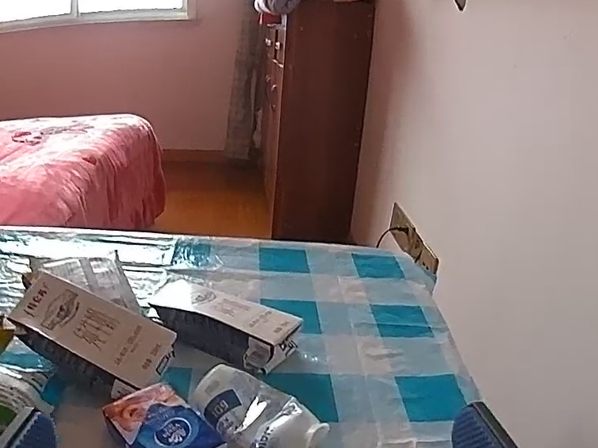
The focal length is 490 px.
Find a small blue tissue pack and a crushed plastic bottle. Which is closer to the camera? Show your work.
Small blue tissue pack: at (166, 435), depth ≈ 29.6 cm
Crushed plastic bottle: at (261, 411), depth ≈ 33.5 cm
Depths: 29.6 < 33.5
Closer: small blue tissue pack
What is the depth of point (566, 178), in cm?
59.3
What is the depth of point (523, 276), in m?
0.719
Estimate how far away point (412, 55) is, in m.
1.189
